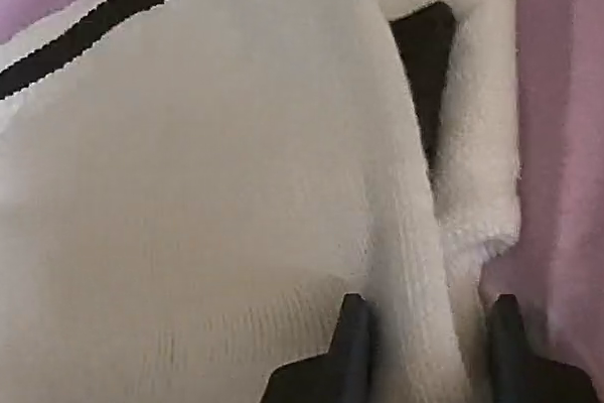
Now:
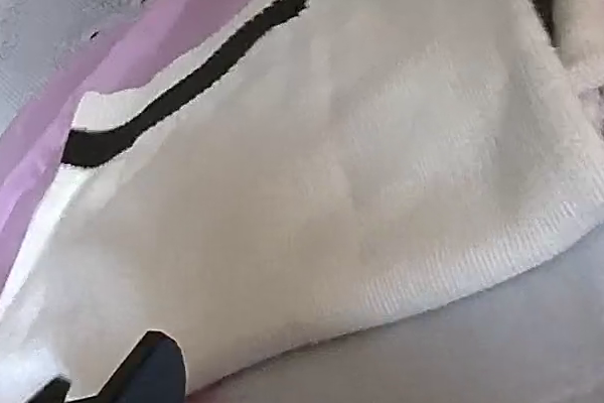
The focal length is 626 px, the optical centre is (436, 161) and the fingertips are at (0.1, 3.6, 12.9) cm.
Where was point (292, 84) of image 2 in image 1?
[140, 93]
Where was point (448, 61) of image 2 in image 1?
[294, 131]
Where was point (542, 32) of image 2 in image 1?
[414, 134]
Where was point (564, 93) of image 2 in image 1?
[424, 223]
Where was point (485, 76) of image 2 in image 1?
[333, 167]
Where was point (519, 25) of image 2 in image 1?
[386, 110]
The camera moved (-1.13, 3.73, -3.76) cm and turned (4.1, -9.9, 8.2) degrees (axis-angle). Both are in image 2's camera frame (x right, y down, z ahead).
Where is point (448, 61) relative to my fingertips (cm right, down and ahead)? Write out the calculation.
Match in image 1: (294, 131)
Lens distortion: small
Without the rotation = (294, 131) rotated by (-4.1, 9.9, -8.2) degrees = (405, 188)
Disparity in y = 188 - 61 = 127 px
Pixels from centre = 188 - 161 = 27 px
Depth = (focal length · move down - pixels from centre · move ahead) / disparity = (626 · 3.73 - 27 · (-3.76)) / 127 = (2334.98 - (-101.52)) / 127 = 2436.5 / 127 = 19.2 cm
Right of the camera = (x - centre x) · depth / focal length = (448 - 436) · 19.2 / 626 = 0.4 cm
Down from the camera = (y - centre y) · depth / focal length = (61 - 161) · 19.2 / 626 = -3.1 cm
From the fingertips = (right, down, depth) - fingertips = (0.4, -3.1, 19.2) - (0.1, 3.6, 12.9) = (0.3, -6.7, 6.3) cm
Between the fingers? no
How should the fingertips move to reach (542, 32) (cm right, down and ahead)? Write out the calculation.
Match in image 1: (414, 134)
Lens distortion: small
Without the rotation = (414, 134) rotated by (-4.1, 9.9, -8.2) degrees = (522, 174)
Disparity in y = 174 - 32 = 142 px
Pixels from centre = 174 - 161 = 13 px
Depth = (focal length · move down - pixels from centre · move ahead) / disparity = (626 · 3.73 - 13 · (-3.76)) / 142 = (2334.98 - (-48.88)) / 142 = 2383.86 / 142 = 16.8 cm
Right of the camera = (x - centre x) · depth / focal length = (542 - 436) · 16.8 / 626 = 2.8 cm
Down from the camera = (y - centre y) · depth / focal length = (32 - 161) · 16.8 / 626 = -3.5 cm
From the fingertips = (right, down, depth) - fingertips = (2.8, -3.5, 16.8) - (0.1, 3.6, 12.9) = (2.7, -7.1, 3.9) cm
Between the fingers? no
